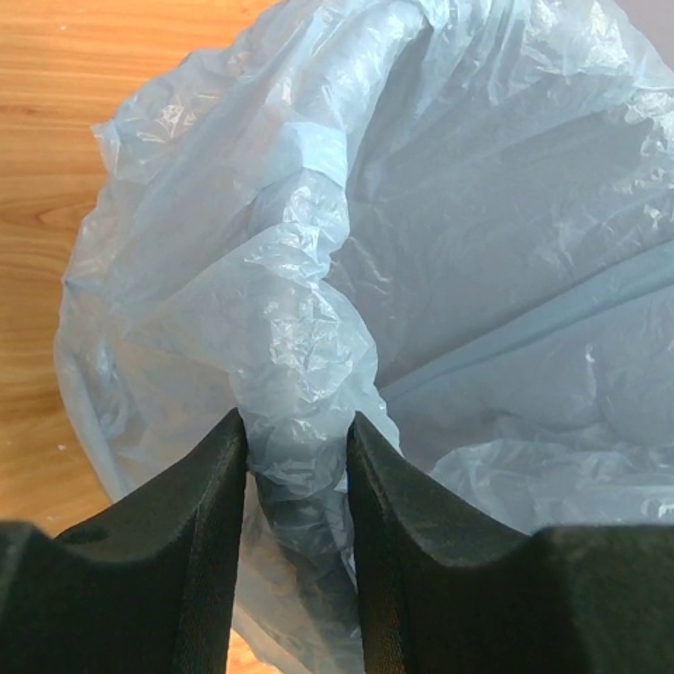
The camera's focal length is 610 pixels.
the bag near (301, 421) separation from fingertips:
1 inch.
